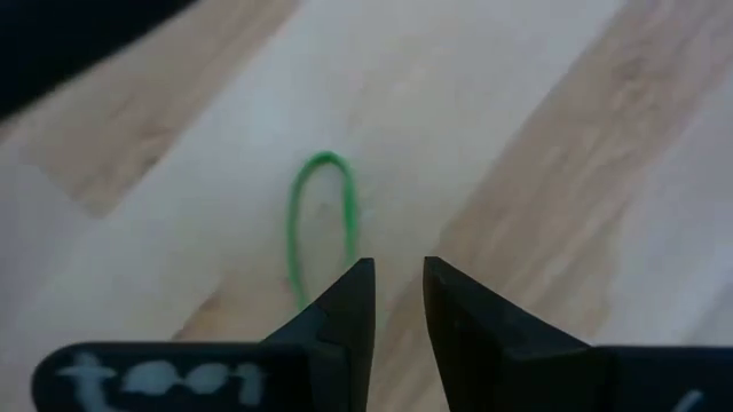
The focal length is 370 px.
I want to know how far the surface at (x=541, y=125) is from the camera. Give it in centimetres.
13.5
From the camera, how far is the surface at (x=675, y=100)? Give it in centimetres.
13.8
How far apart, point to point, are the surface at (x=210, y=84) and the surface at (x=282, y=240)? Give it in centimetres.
6.0
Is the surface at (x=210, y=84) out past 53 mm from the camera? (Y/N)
Y
